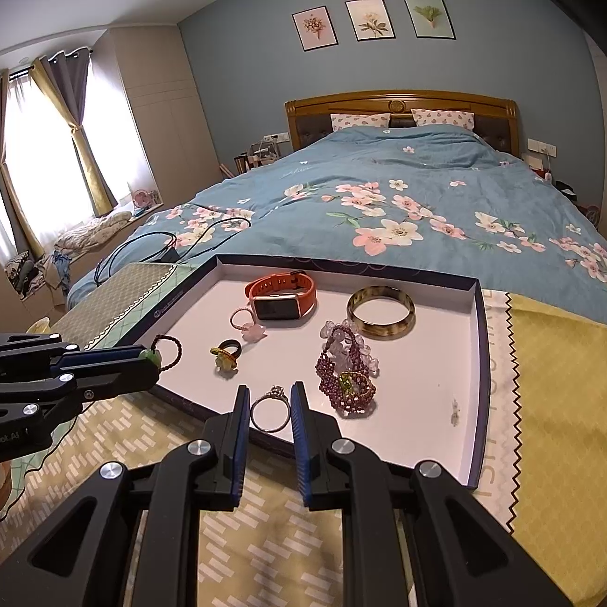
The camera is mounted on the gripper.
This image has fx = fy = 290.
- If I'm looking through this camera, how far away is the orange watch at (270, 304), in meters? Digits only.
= 0.260
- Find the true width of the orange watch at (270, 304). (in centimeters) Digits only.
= 6.2
